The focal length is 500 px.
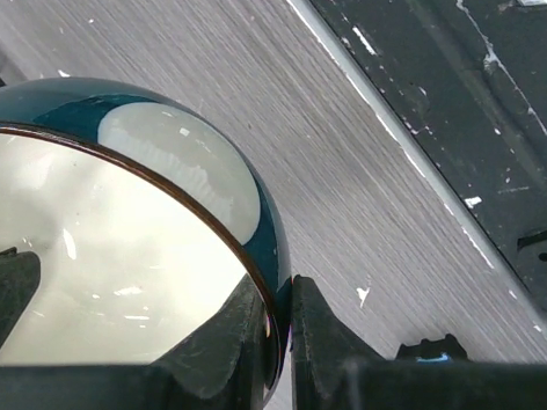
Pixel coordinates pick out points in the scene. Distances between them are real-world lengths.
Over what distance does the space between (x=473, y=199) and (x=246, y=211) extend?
0.669 ft

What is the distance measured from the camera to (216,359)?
0.264 feet

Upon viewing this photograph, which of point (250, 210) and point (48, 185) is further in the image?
point (48, 185)

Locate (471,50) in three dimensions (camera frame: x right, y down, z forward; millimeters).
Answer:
(94, -73, 236)

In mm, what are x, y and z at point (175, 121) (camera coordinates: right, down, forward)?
(-23, -20, 119)

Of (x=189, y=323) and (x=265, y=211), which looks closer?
(x=265, y=211)

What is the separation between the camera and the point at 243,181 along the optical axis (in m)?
0.120

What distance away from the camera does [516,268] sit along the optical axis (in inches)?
11.45

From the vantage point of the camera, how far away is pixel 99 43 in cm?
35.1

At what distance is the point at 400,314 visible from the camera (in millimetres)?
362

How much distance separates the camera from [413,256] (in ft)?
1.068

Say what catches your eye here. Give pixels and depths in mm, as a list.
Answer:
- bowl (59,227): 162 mm

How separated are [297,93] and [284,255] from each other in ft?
0.619

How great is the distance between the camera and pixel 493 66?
9.29 inches

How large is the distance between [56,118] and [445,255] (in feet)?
0.868

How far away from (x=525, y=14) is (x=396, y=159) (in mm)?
101

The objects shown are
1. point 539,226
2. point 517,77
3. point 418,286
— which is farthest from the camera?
point 418,286

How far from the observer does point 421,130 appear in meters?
0.273
